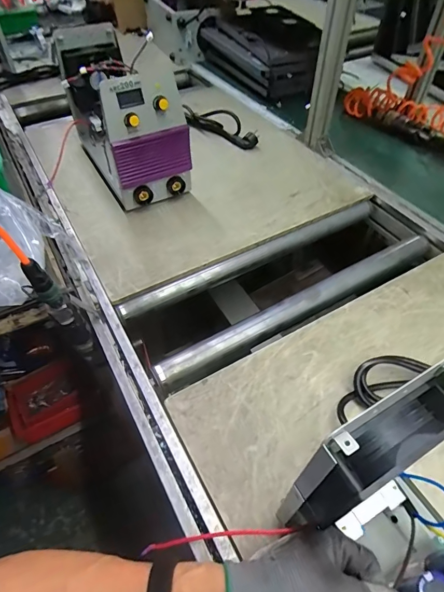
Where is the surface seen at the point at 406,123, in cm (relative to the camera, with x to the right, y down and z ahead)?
(48.6, -45.5, 97.7)

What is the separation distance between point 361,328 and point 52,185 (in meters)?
0.711

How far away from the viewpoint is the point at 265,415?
496 millimetres

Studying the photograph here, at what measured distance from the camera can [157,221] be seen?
2.476 feet

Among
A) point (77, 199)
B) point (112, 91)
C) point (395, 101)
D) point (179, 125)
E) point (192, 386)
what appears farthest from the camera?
point (395, 101)

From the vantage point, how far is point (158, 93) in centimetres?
62.6

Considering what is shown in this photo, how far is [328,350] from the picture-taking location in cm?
56.1

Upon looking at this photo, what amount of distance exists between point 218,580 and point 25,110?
1215mm

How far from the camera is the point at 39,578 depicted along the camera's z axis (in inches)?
12.46

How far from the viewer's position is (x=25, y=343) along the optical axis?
89.0 cm

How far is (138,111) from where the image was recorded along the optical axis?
0.646m

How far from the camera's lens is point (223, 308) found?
102.9cm

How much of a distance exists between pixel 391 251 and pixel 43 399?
2.738 feet

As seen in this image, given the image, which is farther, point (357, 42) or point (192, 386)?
point (357, 42)

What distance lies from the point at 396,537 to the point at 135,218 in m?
0.665

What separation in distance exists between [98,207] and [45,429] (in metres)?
0.506

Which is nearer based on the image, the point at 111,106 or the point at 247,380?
the point at 247,380

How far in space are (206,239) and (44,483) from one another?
37.41 inches

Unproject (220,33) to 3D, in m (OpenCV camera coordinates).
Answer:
(-0.006, -0.873, 1.239)

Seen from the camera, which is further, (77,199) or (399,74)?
(399,74)

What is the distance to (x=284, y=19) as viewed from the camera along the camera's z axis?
119.7 centimetres

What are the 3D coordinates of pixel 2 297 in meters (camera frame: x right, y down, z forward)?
(-0.336, 0.003, 0.572)

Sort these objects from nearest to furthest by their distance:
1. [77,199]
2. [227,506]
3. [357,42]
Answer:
[227,506]
[77,199]
[357,42]
